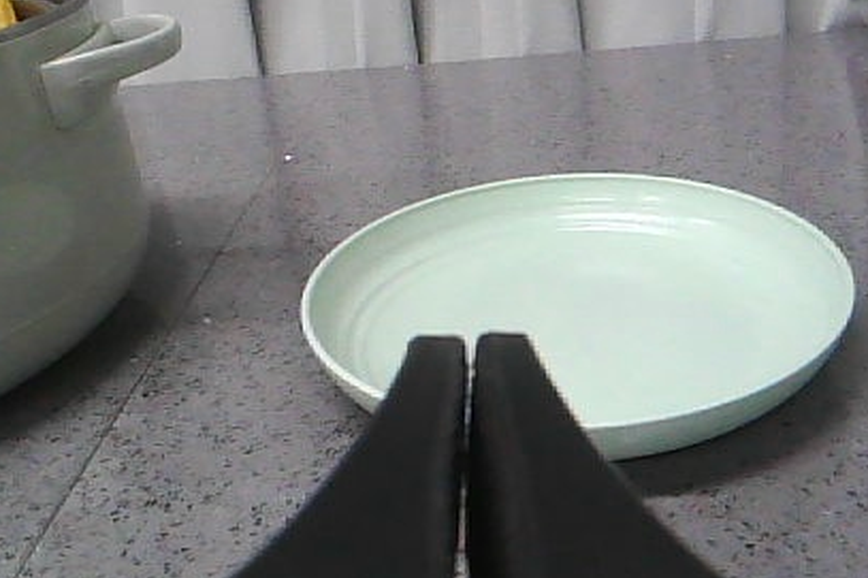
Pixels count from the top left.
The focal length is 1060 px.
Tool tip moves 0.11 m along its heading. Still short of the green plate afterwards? yes
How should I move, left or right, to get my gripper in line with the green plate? right
